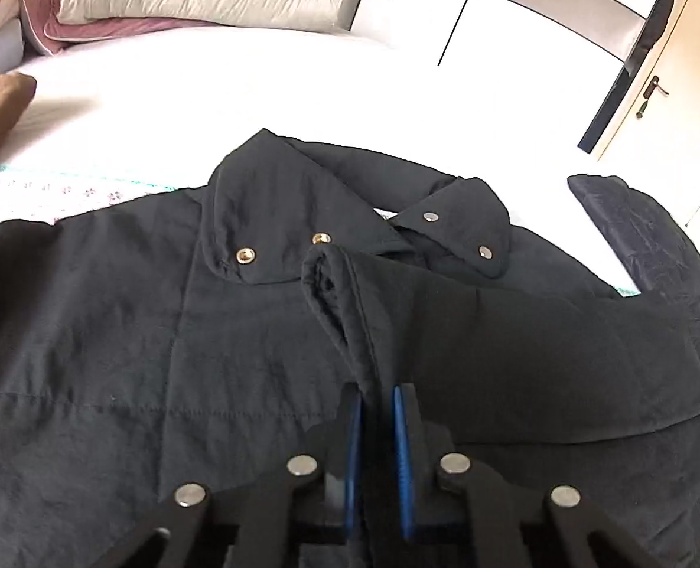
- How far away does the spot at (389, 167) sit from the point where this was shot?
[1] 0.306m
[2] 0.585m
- [1] 0.306m
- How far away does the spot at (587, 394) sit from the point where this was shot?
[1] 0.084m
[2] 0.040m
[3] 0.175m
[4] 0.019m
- [3] 0.175m
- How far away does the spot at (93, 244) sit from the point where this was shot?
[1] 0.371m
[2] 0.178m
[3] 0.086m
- [2] 0.178m
